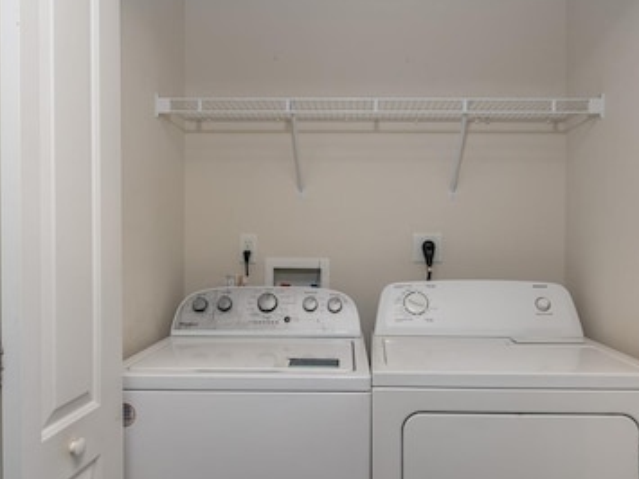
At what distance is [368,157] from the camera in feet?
7.87

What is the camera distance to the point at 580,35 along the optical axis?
2181 mm

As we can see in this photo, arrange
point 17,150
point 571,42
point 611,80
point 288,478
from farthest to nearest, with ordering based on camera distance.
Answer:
point 571,42 → point 611,80 → point 288,478 → point 17,150

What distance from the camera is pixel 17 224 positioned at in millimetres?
1072

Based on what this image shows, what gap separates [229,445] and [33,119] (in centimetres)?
101

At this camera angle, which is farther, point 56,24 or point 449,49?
point 449,49

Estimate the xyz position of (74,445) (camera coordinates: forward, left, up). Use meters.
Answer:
(1.27, 0.58, -0.49)

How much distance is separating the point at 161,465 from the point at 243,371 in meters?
0.37

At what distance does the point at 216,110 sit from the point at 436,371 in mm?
1499

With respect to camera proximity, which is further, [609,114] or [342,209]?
[342,209]

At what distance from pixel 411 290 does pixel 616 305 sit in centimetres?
76

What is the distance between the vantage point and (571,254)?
2285 millimetres

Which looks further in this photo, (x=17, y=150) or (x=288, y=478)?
(x=288, y=478)

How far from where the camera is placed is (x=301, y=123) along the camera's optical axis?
2392 millimetres

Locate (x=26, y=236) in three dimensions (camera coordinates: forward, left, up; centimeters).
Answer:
(109, 59, 0)

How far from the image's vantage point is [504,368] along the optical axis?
1550 millimetres

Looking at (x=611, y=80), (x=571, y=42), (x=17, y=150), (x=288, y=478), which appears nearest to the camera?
(x=17, y=150)

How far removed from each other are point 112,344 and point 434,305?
120cm

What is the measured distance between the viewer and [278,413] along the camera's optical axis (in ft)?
5.04

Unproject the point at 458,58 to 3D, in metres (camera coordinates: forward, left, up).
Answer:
(2.37, -0.64, 0.83)

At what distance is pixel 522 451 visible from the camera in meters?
1.48

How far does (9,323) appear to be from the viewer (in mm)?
1075

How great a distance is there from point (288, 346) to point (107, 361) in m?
0.68
